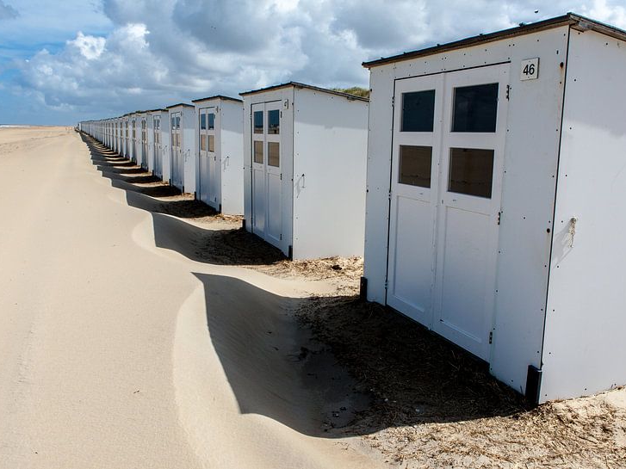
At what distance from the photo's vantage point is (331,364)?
578 cm

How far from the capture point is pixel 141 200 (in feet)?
53.8

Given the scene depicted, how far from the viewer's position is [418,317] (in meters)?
6.09

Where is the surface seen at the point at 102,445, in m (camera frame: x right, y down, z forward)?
(-1.24, 1.25, 3.35)

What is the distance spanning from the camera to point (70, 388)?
3949 mm

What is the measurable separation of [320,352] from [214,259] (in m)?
4.55

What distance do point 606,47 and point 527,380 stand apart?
261 centimetres

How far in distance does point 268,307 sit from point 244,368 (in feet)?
7.11

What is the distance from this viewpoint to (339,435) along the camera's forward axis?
4.29 metres

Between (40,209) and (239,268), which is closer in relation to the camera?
(239,268)

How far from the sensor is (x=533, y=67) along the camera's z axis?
14.4 ft

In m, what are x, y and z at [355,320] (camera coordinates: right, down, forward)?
(0.49, 1.01, 6.72)

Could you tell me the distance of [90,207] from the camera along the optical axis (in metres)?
11.9

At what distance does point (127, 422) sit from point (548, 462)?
9.04 ft

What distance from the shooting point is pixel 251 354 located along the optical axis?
18.2 feet

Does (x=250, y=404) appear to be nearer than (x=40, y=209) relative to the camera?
Yes

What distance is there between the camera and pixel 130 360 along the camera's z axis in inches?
174

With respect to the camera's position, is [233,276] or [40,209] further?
[40,209]

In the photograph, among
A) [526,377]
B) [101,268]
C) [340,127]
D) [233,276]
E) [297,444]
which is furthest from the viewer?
[340,127]

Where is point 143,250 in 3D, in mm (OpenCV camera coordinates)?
(-2480, 239, 8297)

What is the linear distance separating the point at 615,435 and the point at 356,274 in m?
5.46

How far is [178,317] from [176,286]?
1132 millimetres

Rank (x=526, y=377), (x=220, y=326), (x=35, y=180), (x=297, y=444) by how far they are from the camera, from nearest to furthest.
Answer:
(x=297, y=444), (x=526, y=377), (x=220, y=326), (x=35, y=180)
